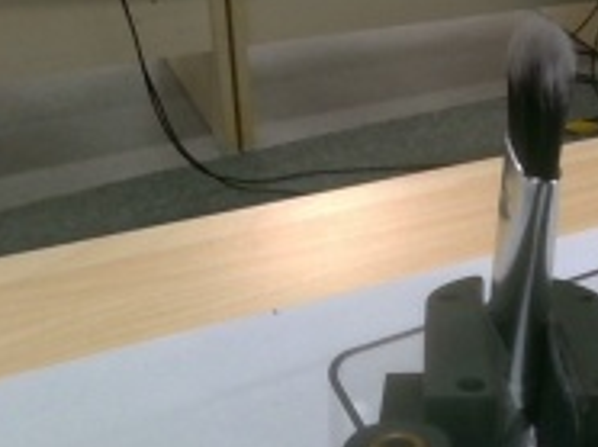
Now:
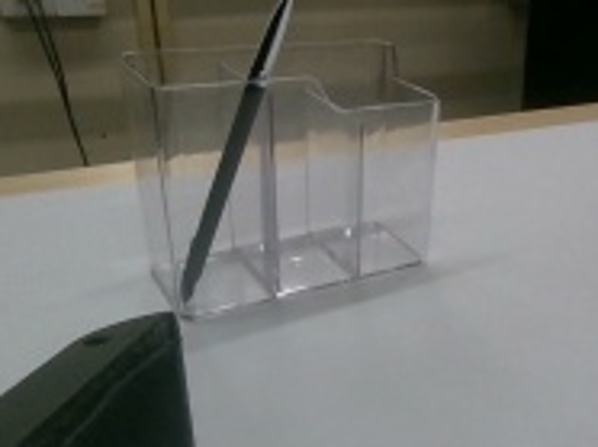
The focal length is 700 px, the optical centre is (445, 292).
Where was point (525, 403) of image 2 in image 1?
out of view
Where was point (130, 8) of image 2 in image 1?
out of view
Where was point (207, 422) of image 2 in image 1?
out of view
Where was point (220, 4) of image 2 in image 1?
out of view
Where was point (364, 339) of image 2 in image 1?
out of view
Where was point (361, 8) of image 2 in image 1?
out of view
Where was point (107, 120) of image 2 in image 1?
out of view
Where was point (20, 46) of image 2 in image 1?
out of view
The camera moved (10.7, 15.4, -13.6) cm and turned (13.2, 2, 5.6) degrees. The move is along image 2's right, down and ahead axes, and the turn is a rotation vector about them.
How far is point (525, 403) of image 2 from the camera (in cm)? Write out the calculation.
Match in image 1: out of view, so can't triangulate
Depth by eye ≈ 27.0 cm
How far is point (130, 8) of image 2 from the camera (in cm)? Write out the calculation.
Match in image 1: out of view, so can't triangulate
Depth by eye ≈ 135.6 cm
